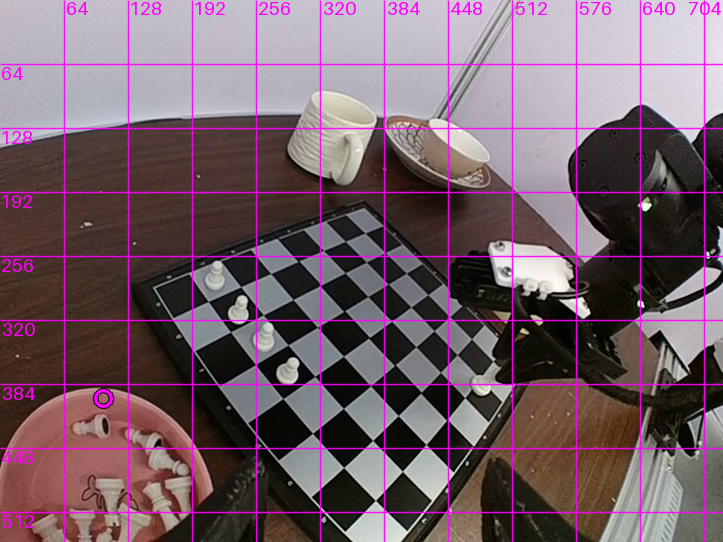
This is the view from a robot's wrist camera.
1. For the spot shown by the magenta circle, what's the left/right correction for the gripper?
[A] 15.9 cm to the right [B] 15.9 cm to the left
B
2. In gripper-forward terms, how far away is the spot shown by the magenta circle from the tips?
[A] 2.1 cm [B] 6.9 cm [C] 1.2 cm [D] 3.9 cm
B
